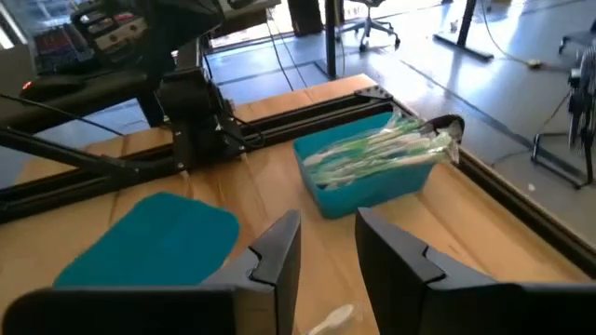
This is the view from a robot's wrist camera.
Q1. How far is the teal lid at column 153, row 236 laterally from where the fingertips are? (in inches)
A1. left by 8.9

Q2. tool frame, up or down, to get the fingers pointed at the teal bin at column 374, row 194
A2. down

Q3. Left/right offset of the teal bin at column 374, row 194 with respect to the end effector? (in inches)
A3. right by 3.4

